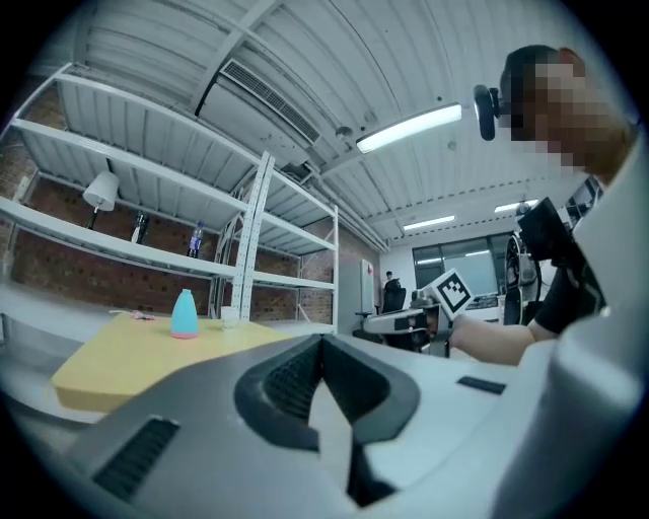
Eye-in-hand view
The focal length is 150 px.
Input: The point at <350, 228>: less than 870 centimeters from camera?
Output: Yes
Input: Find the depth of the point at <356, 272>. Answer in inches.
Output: 92.9
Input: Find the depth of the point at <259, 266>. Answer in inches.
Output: 63.2
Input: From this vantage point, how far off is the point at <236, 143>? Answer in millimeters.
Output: 1323
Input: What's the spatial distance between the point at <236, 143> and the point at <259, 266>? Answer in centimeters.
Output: 141.8
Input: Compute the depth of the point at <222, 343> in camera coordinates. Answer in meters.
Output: 0.350
